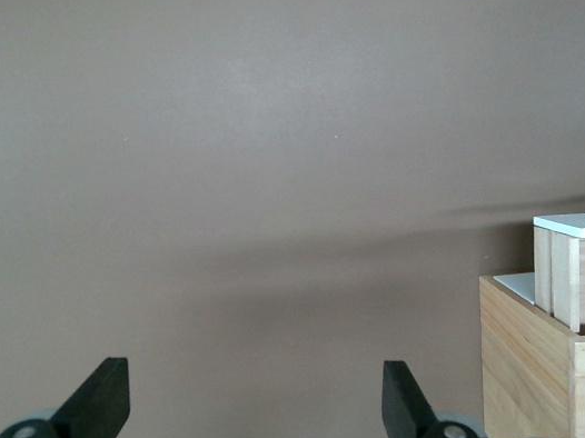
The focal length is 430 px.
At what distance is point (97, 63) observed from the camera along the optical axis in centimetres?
54.4

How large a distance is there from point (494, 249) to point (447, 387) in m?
0.205

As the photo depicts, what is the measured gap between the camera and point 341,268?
0.586 metres

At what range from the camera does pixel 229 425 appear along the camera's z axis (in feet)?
2.062

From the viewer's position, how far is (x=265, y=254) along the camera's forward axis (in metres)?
0.584

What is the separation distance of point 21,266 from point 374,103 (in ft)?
1.736

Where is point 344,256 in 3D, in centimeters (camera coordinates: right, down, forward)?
(6.9, 5.0, 58.3)

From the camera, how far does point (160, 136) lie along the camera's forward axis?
559 millimetres

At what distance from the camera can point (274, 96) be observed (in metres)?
0.549

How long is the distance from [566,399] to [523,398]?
88 mm

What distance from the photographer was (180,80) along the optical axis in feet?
1.793

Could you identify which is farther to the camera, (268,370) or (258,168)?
(268,370)

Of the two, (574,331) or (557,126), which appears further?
(557,126)

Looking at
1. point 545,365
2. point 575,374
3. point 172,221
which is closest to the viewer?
point 575,374

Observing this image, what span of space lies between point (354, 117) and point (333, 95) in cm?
3.9

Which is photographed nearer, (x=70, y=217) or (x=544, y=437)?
(x=544, y=437)

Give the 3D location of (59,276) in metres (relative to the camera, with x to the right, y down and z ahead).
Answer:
(-0.325, 0.080, 0.594)

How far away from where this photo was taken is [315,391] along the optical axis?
0.617 m

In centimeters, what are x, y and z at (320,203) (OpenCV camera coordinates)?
(3.7, -2.0, 57.2)

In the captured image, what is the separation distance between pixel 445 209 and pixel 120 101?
449 millimetres

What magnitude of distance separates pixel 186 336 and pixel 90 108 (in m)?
0.335

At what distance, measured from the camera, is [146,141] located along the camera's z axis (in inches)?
22.07

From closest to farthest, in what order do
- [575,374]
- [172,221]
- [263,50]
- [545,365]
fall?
[575,374] → [545,365] → [263,50] → [172,221]
